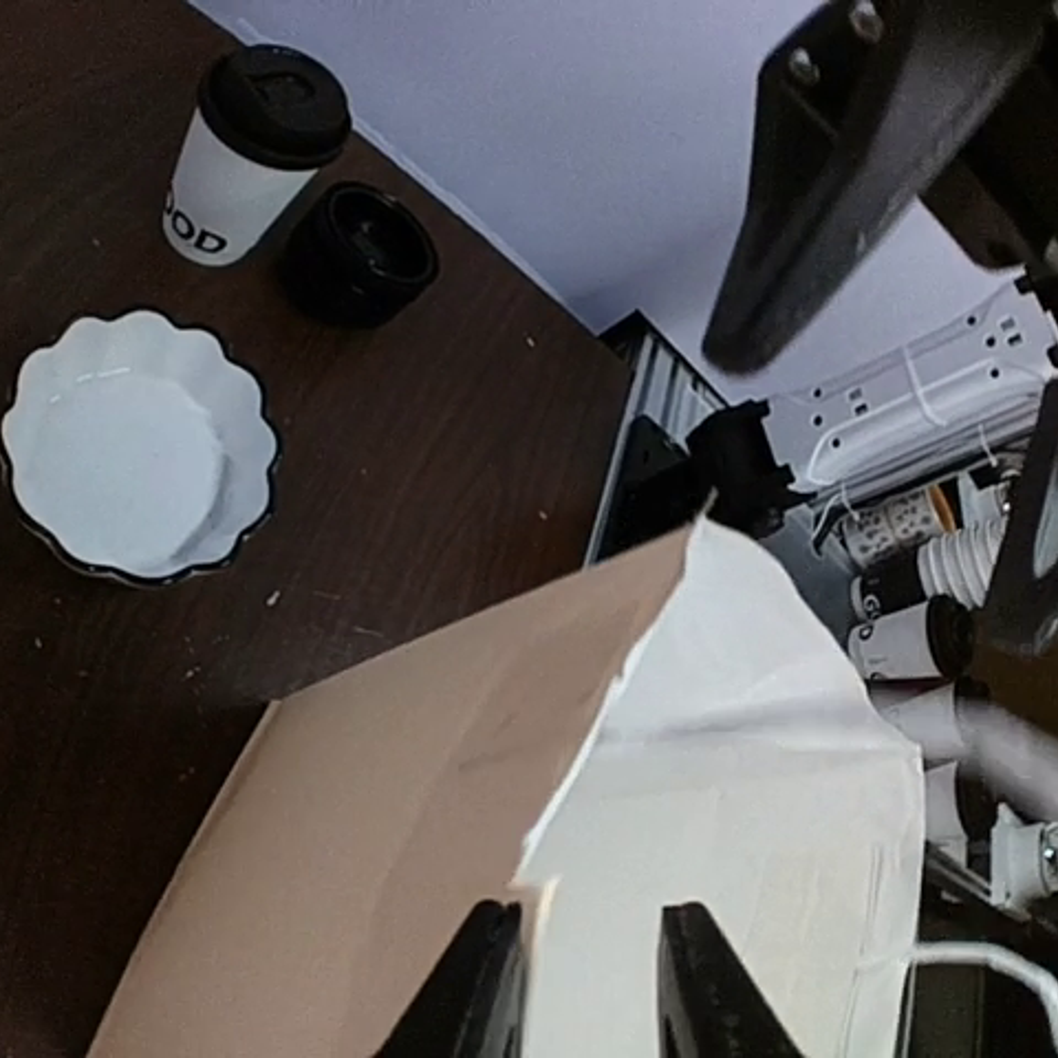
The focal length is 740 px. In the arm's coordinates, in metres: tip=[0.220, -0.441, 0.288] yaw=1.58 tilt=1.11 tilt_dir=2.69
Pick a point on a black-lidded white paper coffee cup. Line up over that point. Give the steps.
Black-lidded white paper coffee cup: at (272, 122)
Spot straight below the gripper: (358, 920)
Offset right in the picture: about -0.083 m
Offset up in the picture: about 0.329 m
Picture right, in the arm's axes = (cos(yaw), sin(yaw)) = (cos(1.58), sin(1.58)) = (-0.009, 1.000)
Picture up, in the arm's axes = (-sin(yaw), cos(yaw)) = (-1.000, -0.009)
Move = offset right * picture right + offset up * picture up = -0.083 * (-0.009, 1.000) + 0.329 * (-1.000, -0.009) = (-0.328, -0.086) m
New position = tip + move = (0.220, -0.441) + (-0.328, -0.086) = (-0.108, -0.527) m
Distance to move = sqrt((-0.328)^2 + (-0.086)^2) = 0.339 m
Lined up before moving (within 0.02 m)? 0.339 >= 0.02, so no
